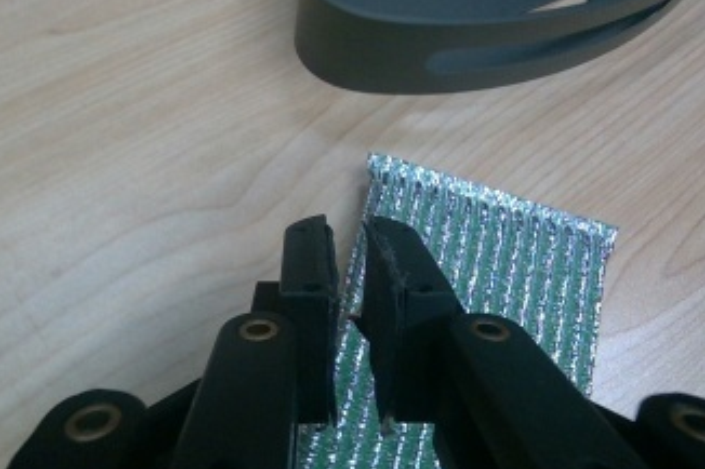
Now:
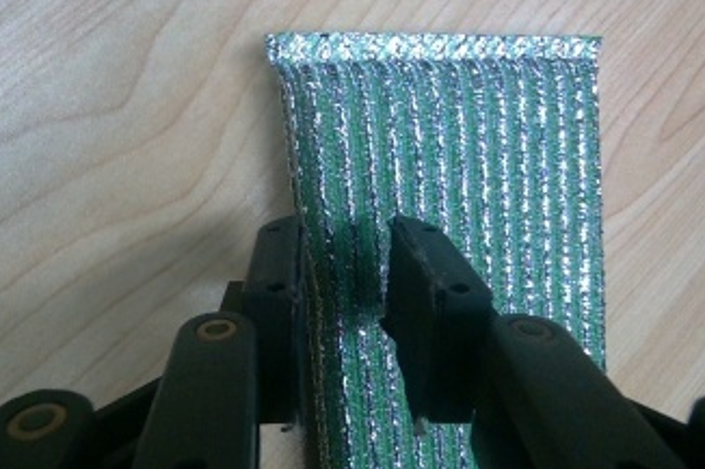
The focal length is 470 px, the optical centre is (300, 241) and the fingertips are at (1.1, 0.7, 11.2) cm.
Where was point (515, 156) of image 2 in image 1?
[521, 276]
